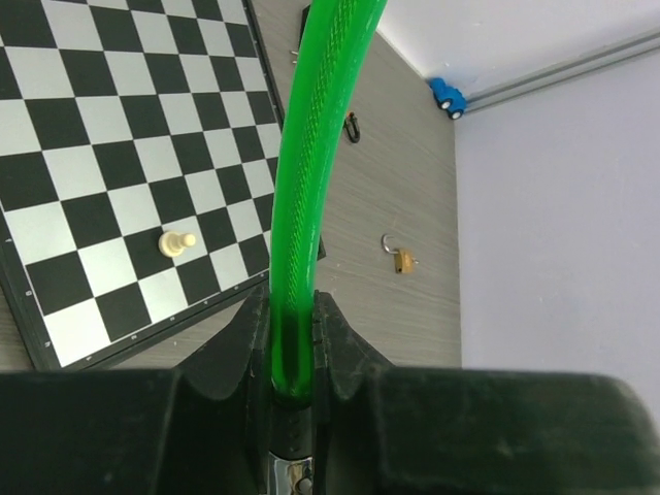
pixel [584, 187] distance from lens - 80.1 centimetres
closest between pixel [413, 410] and pixel [393, 94] - pixel [413, 410]
pixel [300, 356] vs pixel [63, 212] farther - pixel [63, 212]
